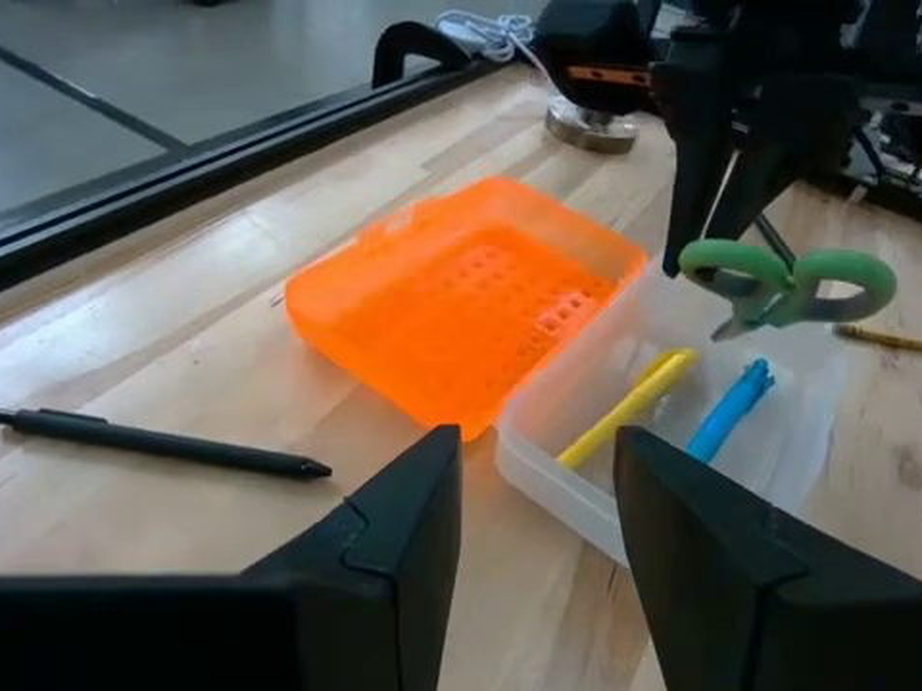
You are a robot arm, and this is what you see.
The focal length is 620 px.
Where's the green-handled scissors located at (769, 288) relative to the claw, left or right?
right
What lateral offset separates the black pen located at (77, 428) from the gripper's fingertips? I need it in cm.
19.0 centimetres to the left
Euclidean distance, fingertips → the blue pen located at (752, 384)? I need it in cm.
approx. 28.7 centimetres
Range to the black pen located at (77, 428)? I need it in cm.
approx. 26.8 centimetres
Where along the depth axis is the green-handled scissors located at (769, 288), counting from the camera? I need it in cm.
approx. 23.9 centimetres
